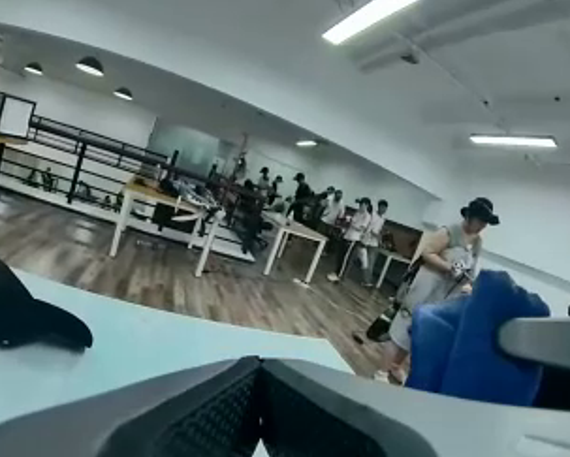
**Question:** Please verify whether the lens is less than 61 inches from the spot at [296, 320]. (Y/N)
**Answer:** N.

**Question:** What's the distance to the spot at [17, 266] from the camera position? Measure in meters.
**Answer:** 1.619 meters from the camera.

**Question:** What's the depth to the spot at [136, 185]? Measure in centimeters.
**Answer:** About 257.0 centimeters from the camera.

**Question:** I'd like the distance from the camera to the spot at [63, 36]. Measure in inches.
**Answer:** About 98.8 inches from the camera.

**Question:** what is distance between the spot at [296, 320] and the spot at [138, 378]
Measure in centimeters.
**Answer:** About 245.5 centimeters apart.

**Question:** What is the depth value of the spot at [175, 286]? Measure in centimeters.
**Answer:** Maybe 248.5 centimeters.

